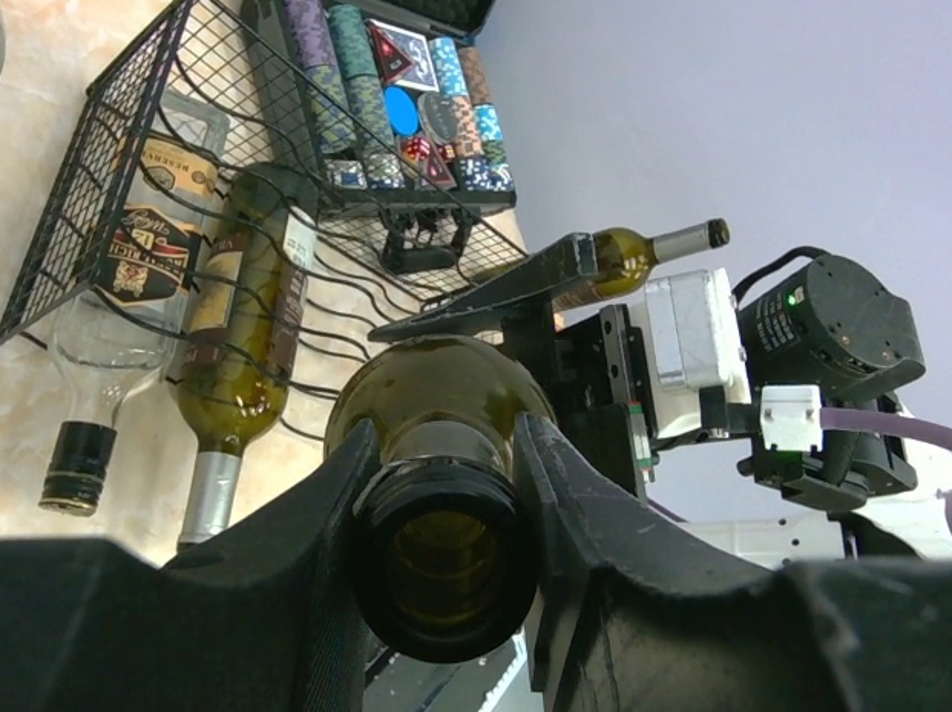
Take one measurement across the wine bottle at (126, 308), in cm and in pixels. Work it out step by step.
Actual span ≈ 26.0 cm
Endpoints: (45, 475), (221, 114)
Span in pixels = √((221 - 45)² + (475 - 114)²) = 402 px
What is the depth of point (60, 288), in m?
0.36
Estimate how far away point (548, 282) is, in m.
0.30
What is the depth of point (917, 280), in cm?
74.6
